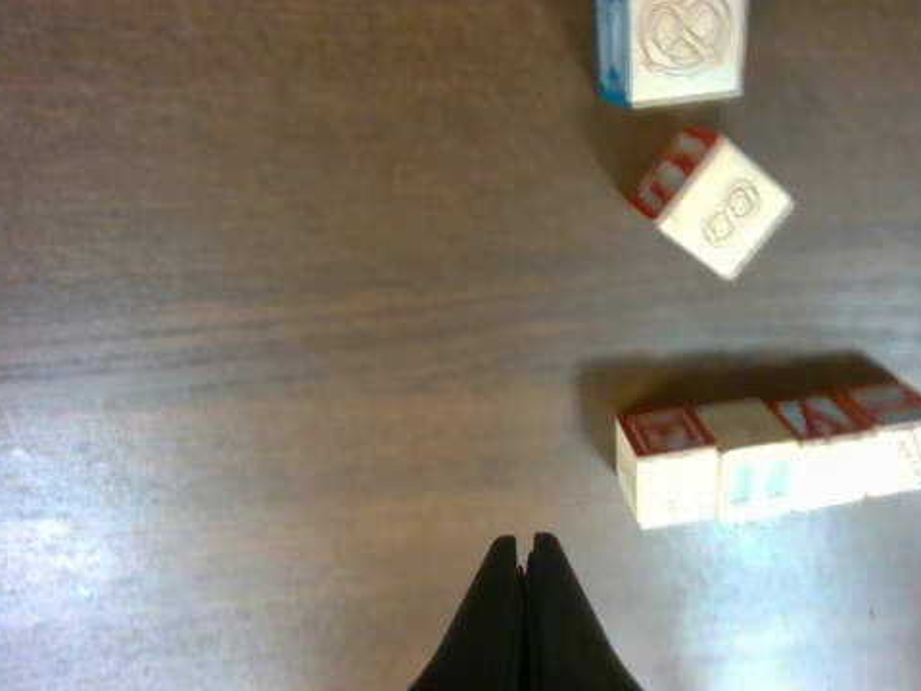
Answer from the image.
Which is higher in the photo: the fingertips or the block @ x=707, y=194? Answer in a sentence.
In the photo, the block @ x=707, y=194 appears higher than the fingertips.
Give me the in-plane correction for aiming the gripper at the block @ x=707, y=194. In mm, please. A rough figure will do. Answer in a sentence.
50 mm right and 34 mm up should do it.
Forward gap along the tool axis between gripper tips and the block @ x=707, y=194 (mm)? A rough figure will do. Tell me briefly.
Around 105 mm forward.
